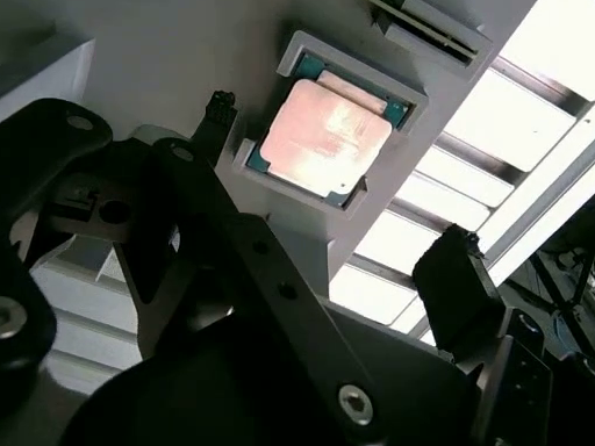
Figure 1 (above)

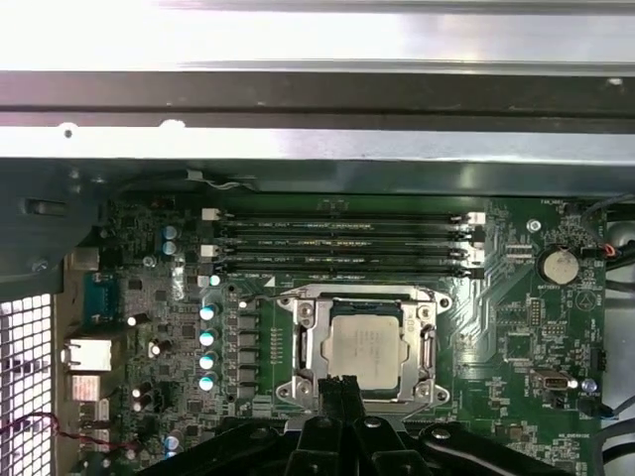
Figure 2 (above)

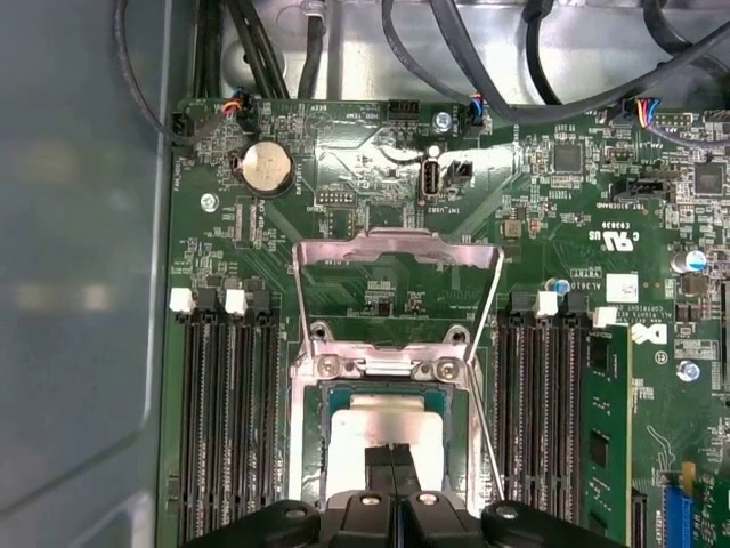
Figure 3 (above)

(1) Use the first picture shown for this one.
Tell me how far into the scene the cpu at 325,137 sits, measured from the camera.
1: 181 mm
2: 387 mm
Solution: 1: 181 mm
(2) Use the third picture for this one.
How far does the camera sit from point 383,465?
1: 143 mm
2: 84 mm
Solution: 1: 143 mm
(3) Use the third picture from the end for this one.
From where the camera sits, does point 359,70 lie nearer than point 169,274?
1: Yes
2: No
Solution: 2: No
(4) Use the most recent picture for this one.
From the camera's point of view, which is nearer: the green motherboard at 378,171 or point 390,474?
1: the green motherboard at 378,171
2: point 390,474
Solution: 2: point 390,474
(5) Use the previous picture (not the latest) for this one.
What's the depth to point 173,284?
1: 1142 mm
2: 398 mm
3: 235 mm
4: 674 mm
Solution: 3: 235 mm
